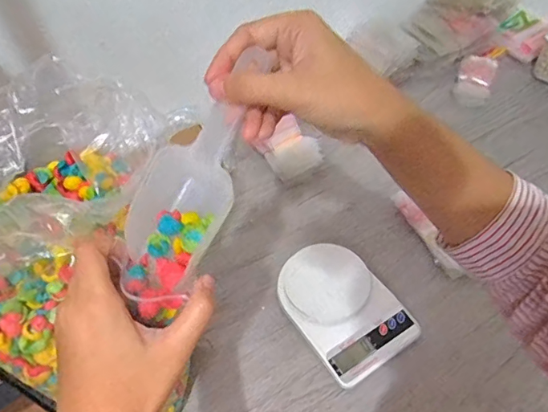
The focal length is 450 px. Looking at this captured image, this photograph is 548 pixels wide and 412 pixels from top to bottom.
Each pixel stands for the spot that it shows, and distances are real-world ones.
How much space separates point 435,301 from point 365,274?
0.095 metres

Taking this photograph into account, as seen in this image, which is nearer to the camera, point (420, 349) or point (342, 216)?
point (420, 349)

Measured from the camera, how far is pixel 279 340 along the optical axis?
0.576 m

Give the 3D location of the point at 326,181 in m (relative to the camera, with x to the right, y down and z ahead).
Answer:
(0.086, -0.039, 0.742)

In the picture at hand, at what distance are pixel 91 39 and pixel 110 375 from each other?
533 mm

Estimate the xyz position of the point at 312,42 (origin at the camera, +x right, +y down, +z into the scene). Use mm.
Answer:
(22, -92, 259)

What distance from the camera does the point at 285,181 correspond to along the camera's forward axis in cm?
75.7

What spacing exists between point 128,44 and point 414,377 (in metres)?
0.592

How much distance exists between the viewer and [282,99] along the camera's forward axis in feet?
0.824

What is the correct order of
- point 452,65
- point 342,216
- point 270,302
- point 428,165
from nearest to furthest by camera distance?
point 428,165, point 270,302, point 342,216, point 452,65

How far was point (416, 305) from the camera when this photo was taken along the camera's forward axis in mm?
583

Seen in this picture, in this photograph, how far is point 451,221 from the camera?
0.299 metres

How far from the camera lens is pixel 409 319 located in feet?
1.875

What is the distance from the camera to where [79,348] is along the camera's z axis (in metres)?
0.241

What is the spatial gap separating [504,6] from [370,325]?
760mm

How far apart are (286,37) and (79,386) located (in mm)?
225

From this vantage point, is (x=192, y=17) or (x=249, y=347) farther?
(x=192, y=17)

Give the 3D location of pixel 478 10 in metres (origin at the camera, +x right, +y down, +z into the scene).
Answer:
(0.414, -0.396, 0.928)

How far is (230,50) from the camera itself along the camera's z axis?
269 mm

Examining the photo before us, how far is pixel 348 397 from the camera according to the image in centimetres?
51.9

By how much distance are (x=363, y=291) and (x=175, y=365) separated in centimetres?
38.5

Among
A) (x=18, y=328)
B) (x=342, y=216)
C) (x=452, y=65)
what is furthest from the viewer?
(x=452, y=65)

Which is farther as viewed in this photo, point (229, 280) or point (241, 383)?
point (229, 280)
